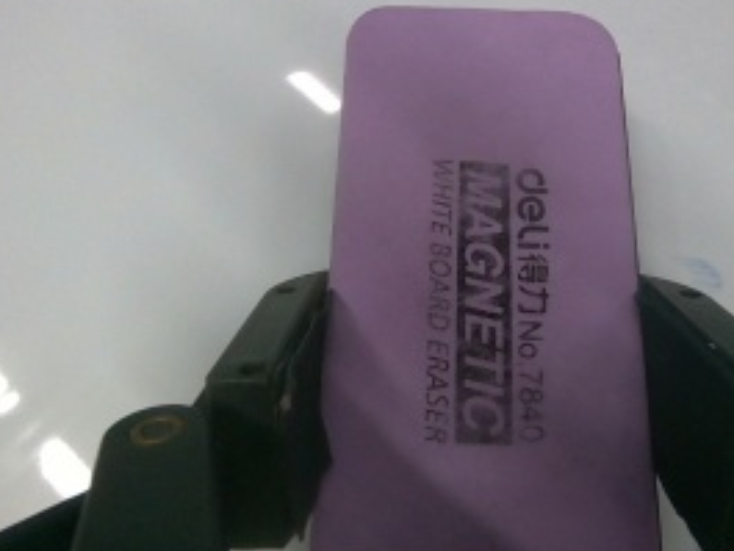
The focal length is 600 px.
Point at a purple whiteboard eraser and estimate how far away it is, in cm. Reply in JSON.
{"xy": [483, 524], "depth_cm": 7.8}
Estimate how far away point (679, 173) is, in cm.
13.7
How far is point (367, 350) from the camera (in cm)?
8.4
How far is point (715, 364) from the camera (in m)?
0.070
